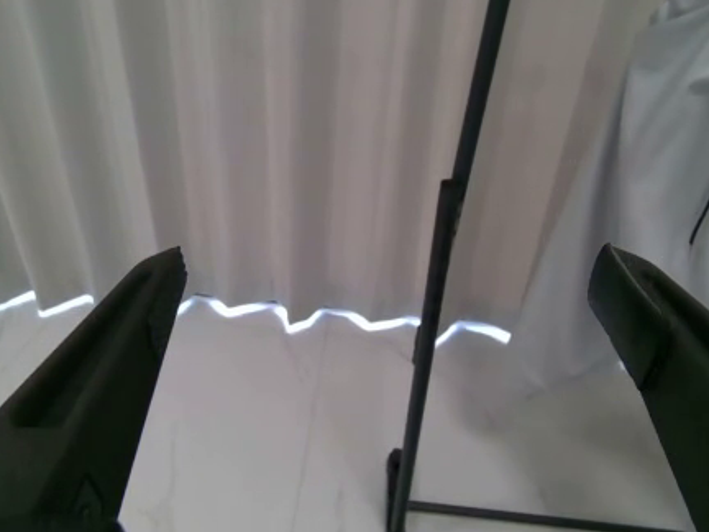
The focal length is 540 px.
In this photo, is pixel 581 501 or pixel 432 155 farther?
pixel 432 155

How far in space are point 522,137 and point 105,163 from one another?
105.5 cm

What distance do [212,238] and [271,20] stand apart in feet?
2.025

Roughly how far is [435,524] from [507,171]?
85.2cm

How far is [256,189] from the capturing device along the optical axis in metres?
1.422

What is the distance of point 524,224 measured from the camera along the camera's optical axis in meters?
1.425

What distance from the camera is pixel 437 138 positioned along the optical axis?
1328 millimetres

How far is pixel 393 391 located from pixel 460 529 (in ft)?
1.296

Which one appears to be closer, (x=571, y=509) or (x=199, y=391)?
(x=571, y=509)

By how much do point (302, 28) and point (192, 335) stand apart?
2.856 ft

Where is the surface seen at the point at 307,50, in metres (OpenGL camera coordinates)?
(-0.107, 0.491, -1.216)

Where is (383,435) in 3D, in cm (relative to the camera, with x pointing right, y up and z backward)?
(6.8, -40.8, -126.1)

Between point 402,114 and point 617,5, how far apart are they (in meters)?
0.501

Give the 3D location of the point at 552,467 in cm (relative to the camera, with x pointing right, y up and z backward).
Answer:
(45.6, -46.5, -121.5)

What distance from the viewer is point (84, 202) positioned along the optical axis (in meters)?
1.389

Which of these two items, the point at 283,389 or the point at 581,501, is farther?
the point at 283,389

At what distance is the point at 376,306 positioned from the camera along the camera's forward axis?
158.5cm

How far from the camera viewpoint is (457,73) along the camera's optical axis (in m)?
1.234

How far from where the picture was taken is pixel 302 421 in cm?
128.0

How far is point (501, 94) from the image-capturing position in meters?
1.257

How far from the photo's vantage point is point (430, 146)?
1.341 meters
